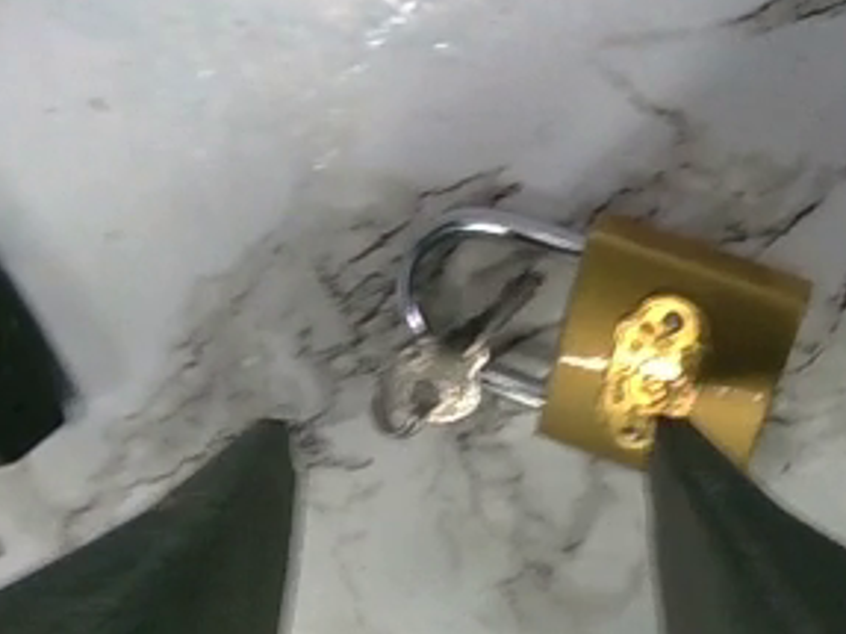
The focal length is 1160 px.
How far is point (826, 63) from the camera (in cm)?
14.8
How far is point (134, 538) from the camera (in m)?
0.103
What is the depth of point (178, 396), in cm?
21.1
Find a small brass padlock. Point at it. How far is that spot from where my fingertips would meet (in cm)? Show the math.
Where the fingertips would meet: pixel (473, 446), depth ≈ 14.9 cm
Small brass padlock: pixel (679, 328), depth ≈ 15.7 cm
Forward = object depth - fingertip depth = 15.7 - 14.9 = 0.8 cm
Right of the fingertips ≈ 2.8 cm
Down from the fingertips ≈ -1.5 cm
Total distance = sqrt(forward^2 + right^2 + down^2) = sqrt(0.8^2 + 2.8^2 + (-1.5)^2) = 3.3 cm
